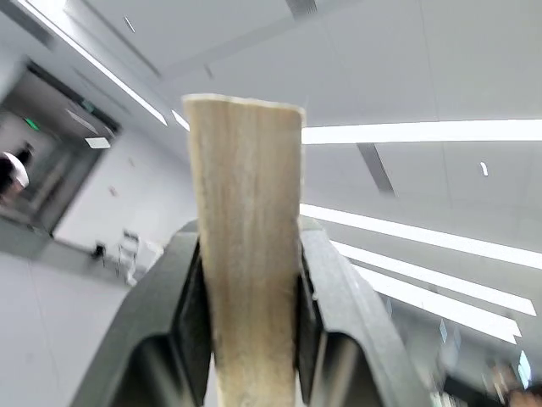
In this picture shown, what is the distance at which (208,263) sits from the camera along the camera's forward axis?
0.068m

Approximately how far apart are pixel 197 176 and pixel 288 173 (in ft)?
0.077

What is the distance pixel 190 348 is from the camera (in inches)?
2.39

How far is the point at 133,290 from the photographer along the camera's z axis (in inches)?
2.41

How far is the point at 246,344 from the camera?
7.3cm

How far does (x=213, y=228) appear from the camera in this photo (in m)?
0.066

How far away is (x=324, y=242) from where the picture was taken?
7.3 centimetres

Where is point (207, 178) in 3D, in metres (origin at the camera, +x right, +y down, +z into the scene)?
(-0.015, -0.008, 0.065)

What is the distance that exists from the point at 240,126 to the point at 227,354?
0.210 ft

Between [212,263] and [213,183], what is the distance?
21mm

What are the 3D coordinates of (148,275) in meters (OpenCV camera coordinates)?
(-0.029, 0.016, 0.064)

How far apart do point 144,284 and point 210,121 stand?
0.139 feet

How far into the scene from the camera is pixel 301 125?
67 mm

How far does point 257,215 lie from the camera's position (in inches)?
2.61

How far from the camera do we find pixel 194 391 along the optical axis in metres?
0.064

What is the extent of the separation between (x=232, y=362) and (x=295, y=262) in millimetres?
37

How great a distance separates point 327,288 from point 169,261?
40 millimetres

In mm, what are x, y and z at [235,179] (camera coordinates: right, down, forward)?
(-7, -8, 66)
